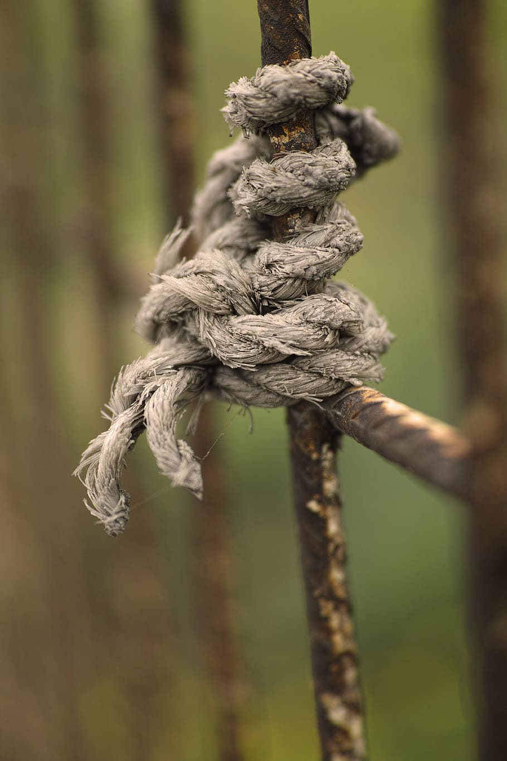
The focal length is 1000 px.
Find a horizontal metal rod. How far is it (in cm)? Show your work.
Pixel: (404, 437)
Edges: (333, 397), (467, 471)
Size in the image = √((467 − 333)² + (471 − 397)²) = 153 px
Actual size ≈ 3.4 cm
Distance from the camera = focal length × actual size ÷ size in the image = 1000 × 3.4 ÷ 153 = 22.2 cm
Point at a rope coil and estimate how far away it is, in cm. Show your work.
Pixel: (250, 285)
Edges: (117, 533), (349, 72)
Size in the image = √((349 − 117)² + (533 − 72)²) = 516 px
Actual size ≈ 13.5 cm
Distance from the camera = focal length × actual size ÷ size in the image = 1000 × 13.5 ÷ 516 = 26.2 cm
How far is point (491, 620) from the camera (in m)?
0.210
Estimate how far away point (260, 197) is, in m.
0.253
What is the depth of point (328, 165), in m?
0.250
